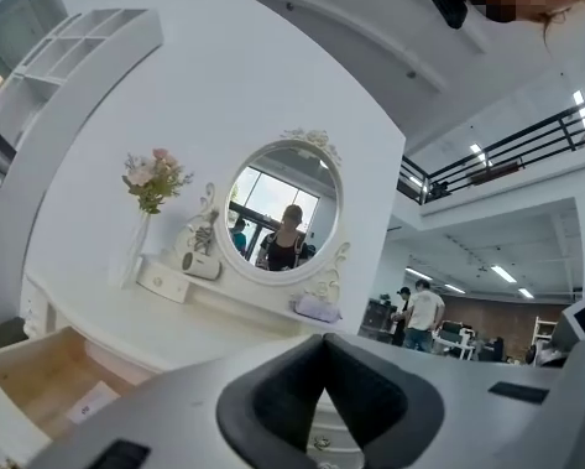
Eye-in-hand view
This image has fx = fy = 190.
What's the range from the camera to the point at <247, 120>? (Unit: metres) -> Roughly 0.743 m.
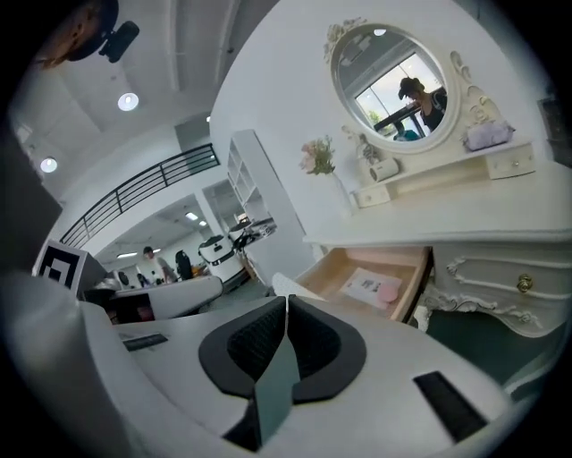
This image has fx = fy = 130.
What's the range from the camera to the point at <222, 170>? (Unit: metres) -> Roughly 3.172 m.
